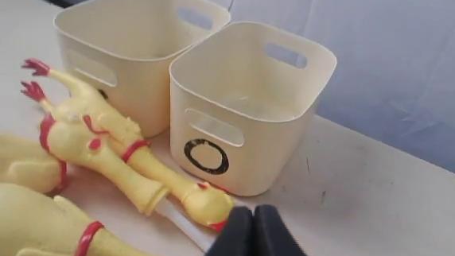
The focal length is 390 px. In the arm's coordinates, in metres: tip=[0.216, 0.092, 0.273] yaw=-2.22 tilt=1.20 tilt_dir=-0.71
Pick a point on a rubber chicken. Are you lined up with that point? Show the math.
Rubber chicken: at (208, 205)
Going straight down, the gripper lands: below the picture
Gap right in the picture ≈ -0.003 m
Gap up in the picture ≈ 0.216 m
Picture right, in the arm's axes = (cos(yaw), sin(yaw)) = (cos(-2.22), sin(-2.22)) = (-0.605, -0.797)
Picture up, in the arm's axes = (-sin(yaw), cos(yaw)) = (0.797, -0.605)
Move = gap right * picture right + gap up * picture up = -0.003 * (-0.605, -0.797) + 0.216 * (0.797, -0.605) = (0.174, -0.128) m
Goal = tip + move = (0.216, 0.092) + (0.174, -0.128) = (0.390, -0.036) m
Distance to move = sqrt(0.174^2 + (-0.128)^2) = 0.216 m
Lined up (within 0.02 m)? 0.216 >= 0.02, so no
